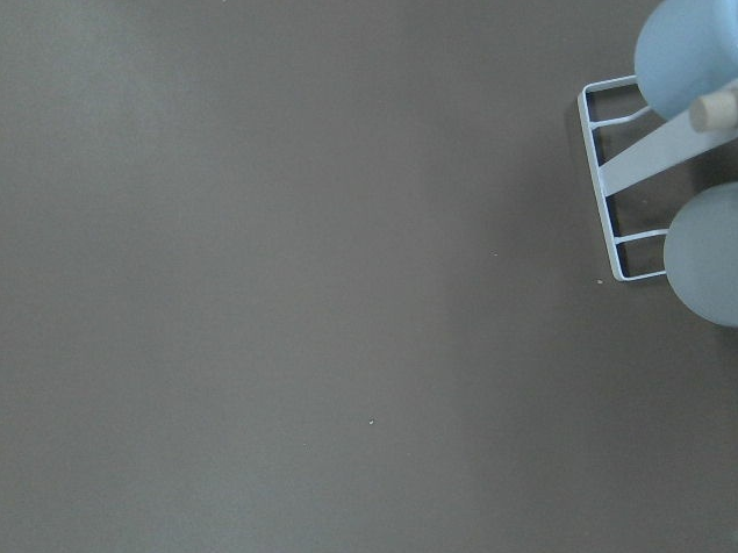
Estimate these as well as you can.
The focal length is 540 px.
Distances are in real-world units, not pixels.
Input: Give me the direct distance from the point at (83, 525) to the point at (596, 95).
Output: 19.4 inches
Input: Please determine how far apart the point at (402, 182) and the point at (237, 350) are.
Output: 6.8 inches
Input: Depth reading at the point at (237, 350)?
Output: 15.7 inches
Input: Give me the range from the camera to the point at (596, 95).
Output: 14.5 inches
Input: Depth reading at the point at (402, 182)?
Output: 15.1 inches
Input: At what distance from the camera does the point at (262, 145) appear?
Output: 15.7 inches
